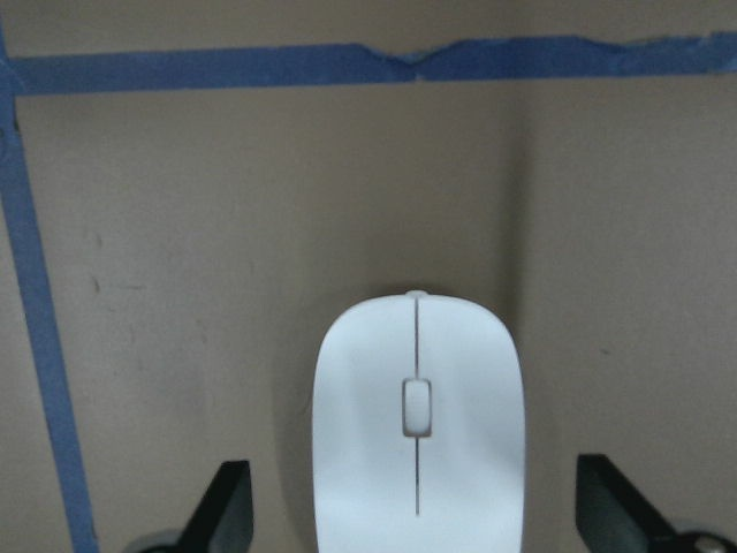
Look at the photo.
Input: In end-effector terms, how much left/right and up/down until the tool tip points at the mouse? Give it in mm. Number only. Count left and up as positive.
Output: -1, 29
